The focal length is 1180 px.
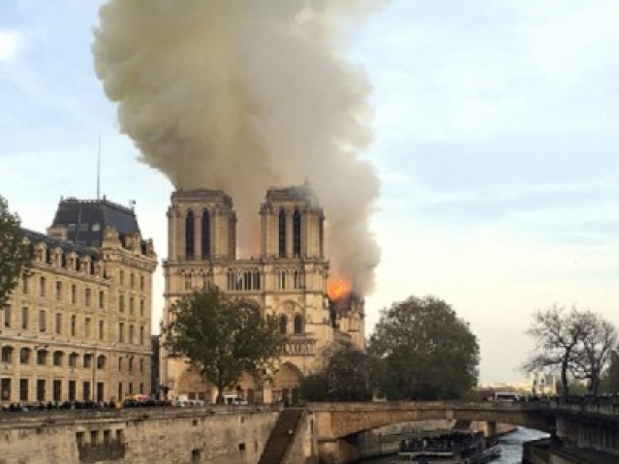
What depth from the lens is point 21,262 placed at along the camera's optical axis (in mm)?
77005

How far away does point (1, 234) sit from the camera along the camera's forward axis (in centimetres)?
7589

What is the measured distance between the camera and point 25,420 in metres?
67.2

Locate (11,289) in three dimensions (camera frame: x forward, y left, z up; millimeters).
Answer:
(75143, 19090, -3659)

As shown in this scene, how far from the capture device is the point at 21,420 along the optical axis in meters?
66.7

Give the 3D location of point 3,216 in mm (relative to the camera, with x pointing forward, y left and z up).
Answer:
(76503, 19958, 1009)

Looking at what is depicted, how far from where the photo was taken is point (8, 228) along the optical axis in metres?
76.3

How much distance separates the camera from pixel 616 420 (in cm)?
7404

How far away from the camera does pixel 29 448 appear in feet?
219

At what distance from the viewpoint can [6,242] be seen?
251 feet

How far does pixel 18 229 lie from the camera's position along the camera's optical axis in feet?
260

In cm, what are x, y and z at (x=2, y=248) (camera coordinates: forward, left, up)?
(7609, 1991, -107)
